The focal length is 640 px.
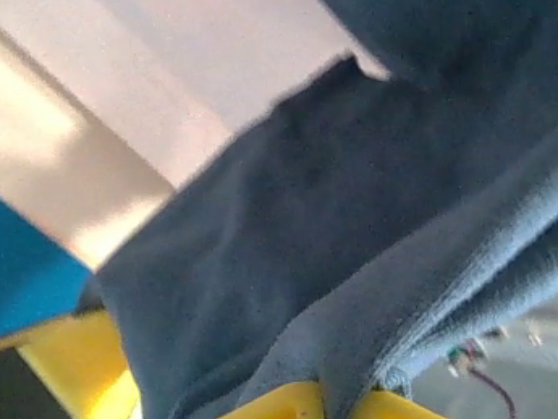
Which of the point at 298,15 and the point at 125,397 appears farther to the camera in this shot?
the point at 298,15

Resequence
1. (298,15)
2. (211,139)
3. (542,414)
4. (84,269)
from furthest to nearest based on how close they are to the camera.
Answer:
1. (84,269)
2. (542,414)
3. (211,139)
4. (298,15)

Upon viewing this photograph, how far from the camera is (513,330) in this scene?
0.519 meters

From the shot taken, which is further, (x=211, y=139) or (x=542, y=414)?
(x=542, y=414)

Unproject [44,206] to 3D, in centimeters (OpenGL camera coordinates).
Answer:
(-26.7, 0.4, -74.9)

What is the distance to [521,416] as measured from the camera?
27.24 inches

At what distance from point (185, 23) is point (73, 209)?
15.63 inches

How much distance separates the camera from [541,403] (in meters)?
0.625

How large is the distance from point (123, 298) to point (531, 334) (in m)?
0.389

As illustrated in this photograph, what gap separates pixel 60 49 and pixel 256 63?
0.284 metres

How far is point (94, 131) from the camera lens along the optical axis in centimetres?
77.6

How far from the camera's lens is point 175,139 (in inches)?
25.00

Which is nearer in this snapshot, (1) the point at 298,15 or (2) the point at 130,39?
(1) the point at 298,15

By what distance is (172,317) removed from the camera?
0.703 feet

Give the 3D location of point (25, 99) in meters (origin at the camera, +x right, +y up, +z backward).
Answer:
(-0.287, 0.125, -0.741)

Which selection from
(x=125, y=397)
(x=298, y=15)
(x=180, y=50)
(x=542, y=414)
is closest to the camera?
(x=125, y=397)

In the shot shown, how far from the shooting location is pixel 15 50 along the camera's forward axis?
72.1cm

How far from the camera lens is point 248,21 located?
0.384m

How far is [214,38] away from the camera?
1.392 feet

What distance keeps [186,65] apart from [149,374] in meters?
0.321

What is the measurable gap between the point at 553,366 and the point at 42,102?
61.0 centimetres

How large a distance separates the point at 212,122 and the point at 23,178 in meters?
0.305

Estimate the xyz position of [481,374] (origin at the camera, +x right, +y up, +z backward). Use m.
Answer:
(0.211, -0.172, -0.651)
